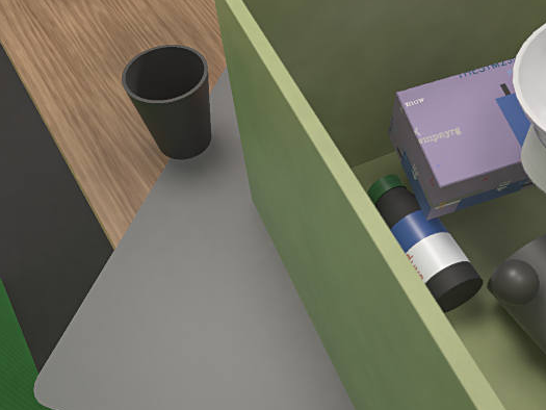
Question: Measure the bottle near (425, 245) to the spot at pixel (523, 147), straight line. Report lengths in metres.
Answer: About 0.101 m.

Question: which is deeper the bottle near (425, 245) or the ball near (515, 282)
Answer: The bottle is deeper.

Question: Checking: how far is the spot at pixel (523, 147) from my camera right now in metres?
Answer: The depth is 0.361 m.

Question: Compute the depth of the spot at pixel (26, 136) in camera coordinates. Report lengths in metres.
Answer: Its depth is about 1.778 m.

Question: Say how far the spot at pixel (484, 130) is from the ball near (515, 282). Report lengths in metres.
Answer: ~0.105 m

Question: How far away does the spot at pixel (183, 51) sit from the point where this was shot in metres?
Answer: That's 0.517 m.

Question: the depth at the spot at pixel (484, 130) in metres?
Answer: 0.395 m or so.

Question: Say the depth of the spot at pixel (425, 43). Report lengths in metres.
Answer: Maybe 0.439 m.

